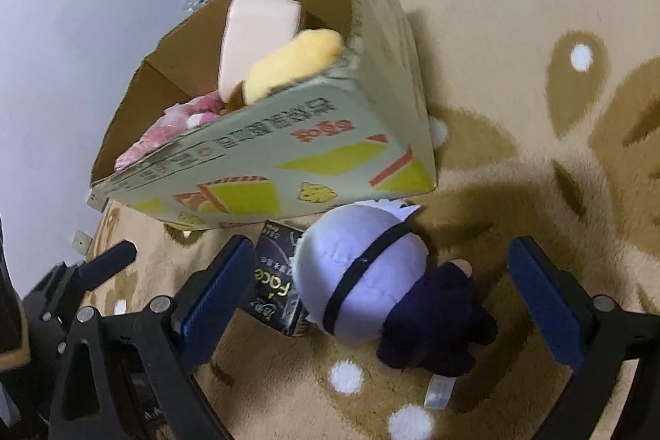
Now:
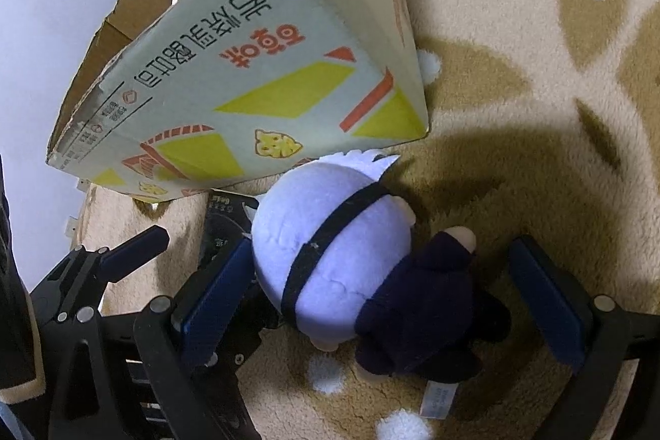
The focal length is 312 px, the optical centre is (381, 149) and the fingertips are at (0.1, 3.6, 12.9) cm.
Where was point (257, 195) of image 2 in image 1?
[298, 227]
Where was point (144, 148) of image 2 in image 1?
[199, 187]
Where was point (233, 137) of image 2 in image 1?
[282, 186]
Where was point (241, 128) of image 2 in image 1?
[291, 180]
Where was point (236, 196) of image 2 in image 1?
[282, 226]
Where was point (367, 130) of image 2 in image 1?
[389, 186]
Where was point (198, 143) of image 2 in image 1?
[251, 188]
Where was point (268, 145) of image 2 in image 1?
[309, 193]
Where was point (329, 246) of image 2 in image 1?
[374, 261]
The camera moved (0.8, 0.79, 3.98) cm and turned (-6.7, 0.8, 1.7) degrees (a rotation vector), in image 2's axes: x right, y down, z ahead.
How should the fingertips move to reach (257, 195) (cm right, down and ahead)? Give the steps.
Match in image 1: (298, 227)
Lens distortion: too large to triangulate
Depth ≈ 15.8 cm
Right of the camera ≈ -6.7 cm
Down from the camera ≈ 2.5 cm
From the fingertips = (right, down, depth) - fingertips = (-6.7, 2.5, 15.8) - (0.1, 3.6, 12.9) = (-6.8, -1.1, 2.9) cm
Between the fingers? no
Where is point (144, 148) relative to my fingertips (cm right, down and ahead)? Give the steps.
Match in image 1: (199, 187)
Lens distortion: too large to triangulate
Depth ≈ 12.0 cm
Right of the camera ≈ -11.7 cm
Down from the camera ≈ -0.1 cm
From the fingertips = (right, down, depth) - fingertips = (-11.7, -0.1, 12.0) - (0.1, 3.6, 12.9) = (-11.8, -3.7, -0.9) cm
Between the fingers? no
